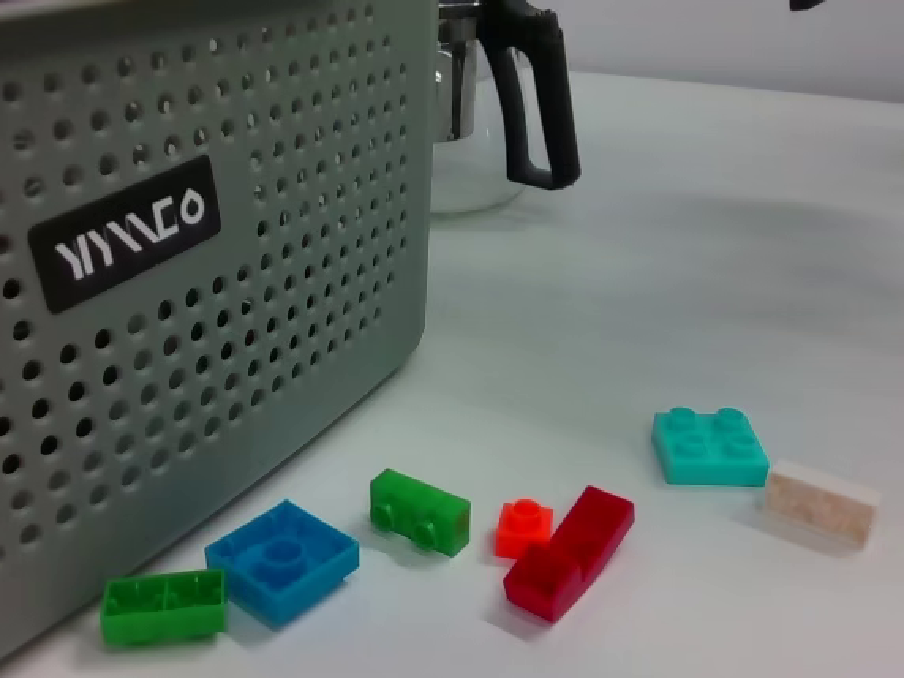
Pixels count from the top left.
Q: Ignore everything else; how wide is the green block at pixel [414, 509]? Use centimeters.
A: about 1.7 centimeters
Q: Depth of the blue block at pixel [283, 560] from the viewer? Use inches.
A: about 11.2 inches
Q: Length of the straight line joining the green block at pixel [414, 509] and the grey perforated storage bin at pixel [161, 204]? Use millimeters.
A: about 116 millimeters
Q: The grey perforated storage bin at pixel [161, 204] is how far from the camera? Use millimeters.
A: about 245 millimeters
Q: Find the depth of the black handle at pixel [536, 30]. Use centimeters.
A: about 49.4 centimeters
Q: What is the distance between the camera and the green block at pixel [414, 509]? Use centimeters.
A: about 29.1 centimeters
